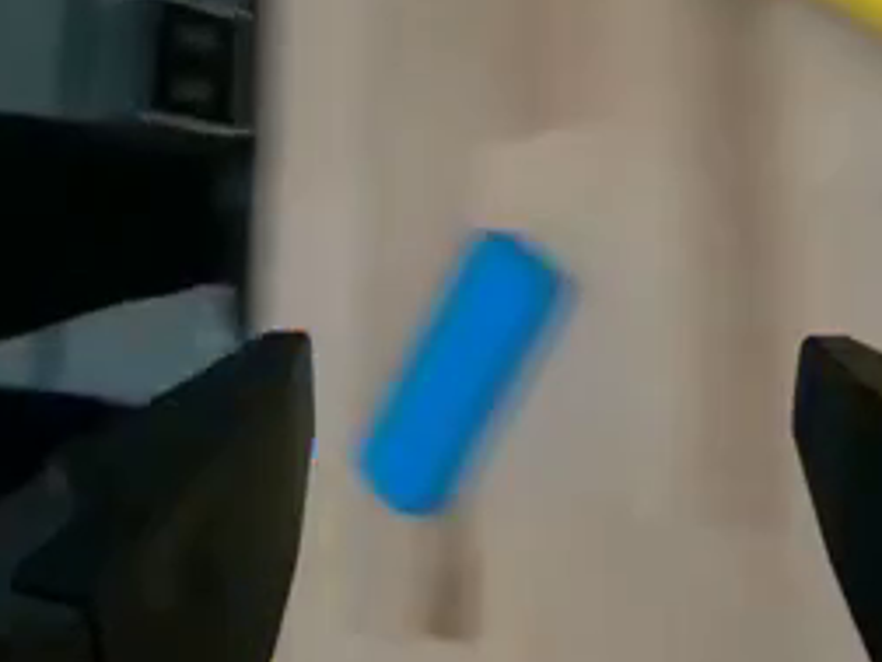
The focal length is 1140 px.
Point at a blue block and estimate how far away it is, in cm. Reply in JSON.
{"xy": [502, 306], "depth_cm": 28.7}
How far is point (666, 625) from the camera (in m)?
0.253
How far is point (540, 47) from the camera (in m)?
0.306
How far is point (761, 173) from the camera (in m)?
0.255
